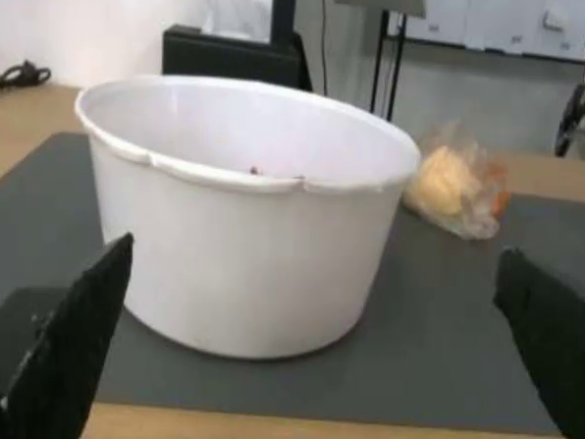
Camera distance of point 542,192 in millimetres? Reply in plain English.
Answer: As far as I can tell, point 542,192 is 676 millimeters from the camera.
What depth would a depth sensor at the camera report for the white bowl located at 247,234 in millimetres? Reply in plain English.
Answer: Relative to the camera, the white bowl located at 247,234 sits at a depth of 237 millimeters.
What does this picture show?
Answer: A large white tub sits on a dark mat on a table, with a clear plastic bag behind it and dark gripper fingers at the sides.
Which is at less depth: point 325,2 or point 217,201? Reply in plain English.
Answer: In the depth comparison of point 325,2 and point 217,201, the closer one is point 217,201.
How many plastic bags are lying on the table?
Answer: There is one plastic bag on the table.
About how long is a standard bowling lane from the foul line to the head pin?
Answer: About 18 metres (60 feet).
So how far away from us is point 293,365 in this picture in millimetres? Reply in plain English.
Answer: The camera is separated from point 293,365 by 281 millimeters.
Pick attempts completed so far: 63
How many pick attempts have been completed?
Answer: 63 pick attempts have been completed.
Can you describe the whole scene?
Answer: A big white round container stands on a dark grey mat covering much of a light wooden table, and a clear bag with something pale yellow and orange in it lies behind it to the right. Two black gripper fingers reach in from the left and right edges. In the background there are a black box-like object, thin dark stand legs and a pale wall.
